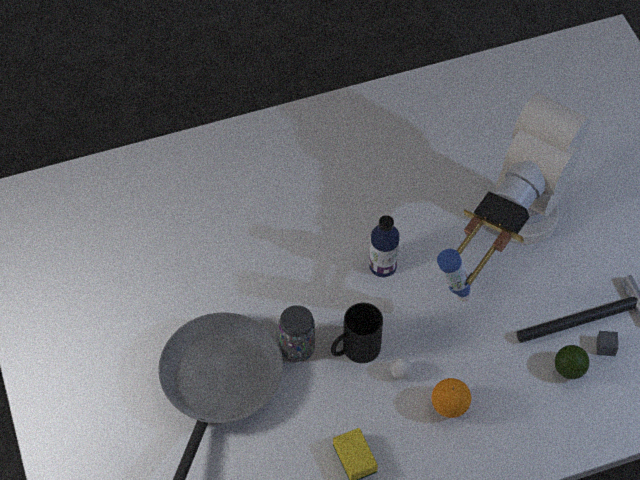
Prompt: The bottle at (384, 247) — depth?
Response: The bottle at (384, 247) sits about 2.54 m away.

Prompt: Is the spot at pixel (523, 407) less than 5 m out from the lens?
Response: Yes.

Prompt: How far is the spot at pixel (362, 310) from me, looking through this camera?
Response: Close to 2.50 m.

Prompt: Find the distance between the bottle at (384, 247) and the sponge at (355, 454).
Response: I'd say 0.42 m.

Prompt: how far away is the cube at (607, 343) from the ball at (401, 368)
Response: Close to 0.41 m.

Prompt: how far away is the spot at pixel (362, 310) from the spot at pixel (473, 276)
Response: That's roughly 0.23 m.

